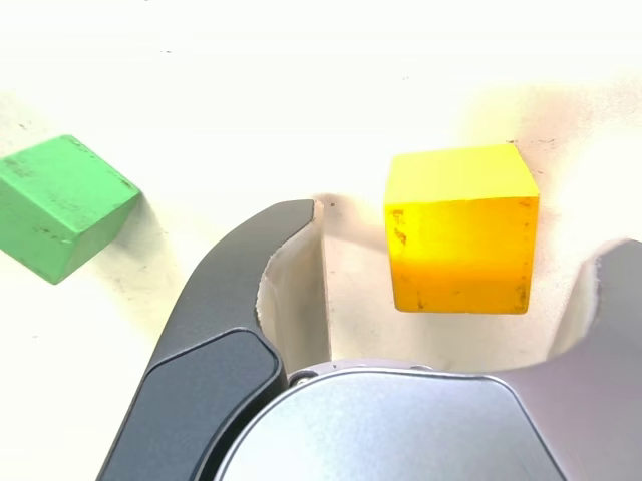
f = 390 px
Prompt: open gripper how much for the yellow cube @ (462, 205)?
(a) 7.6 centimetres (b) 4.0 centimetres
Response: (b) 4.0 centimetres

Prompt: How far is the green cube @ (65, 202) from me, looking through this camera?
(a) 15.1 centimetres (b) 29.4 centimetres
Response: (a) 15.1 centimetres

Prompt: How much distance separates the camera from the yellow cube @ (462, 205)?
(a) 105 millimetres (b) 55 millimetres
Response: (a) 105 millimetres

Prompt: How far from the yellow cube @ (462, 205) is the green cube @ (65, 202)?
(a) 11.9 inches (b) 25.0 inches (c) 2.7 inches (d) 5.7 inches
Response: (d) 5.7 inches

